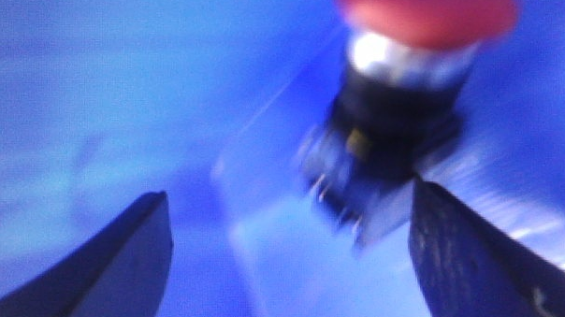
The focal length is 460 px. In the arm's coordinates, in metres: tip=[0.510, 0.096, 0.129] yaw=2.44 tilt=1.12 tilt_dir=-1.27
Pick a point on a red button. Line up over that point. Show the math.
Red button: pixel (427, 1)
Going straight down, the gripper lands at: (376, 215)
Error right in the image ~ 0.035 m
Error up in the image ~ 0.048 m
Image right, in the arm's axes = (cos(yaw), sin(yaw)) = (cos(2.44), sin(2.44)) = (-0.764, 0.645)
Image up, in the arm's axes = (-sin(yaw), cos(yaw)) = (-0.645, -0.764)
Move = error right * image right + error up * image up = 0.035 * (-0.764, 0.645) + 0.048 * (-0.645, -0.764) = (-0.058, -0.014) m
New position = tip + move = (0.510, 0.096) + (-0.058, -0.014) = (0.452, 0.082) m
Distance to move = sqrt((-0.058)**2 + (-0.014)**2) = 0.060 m
Lined up already (within 0.02 m)? 0.060 >= 0.02, so no
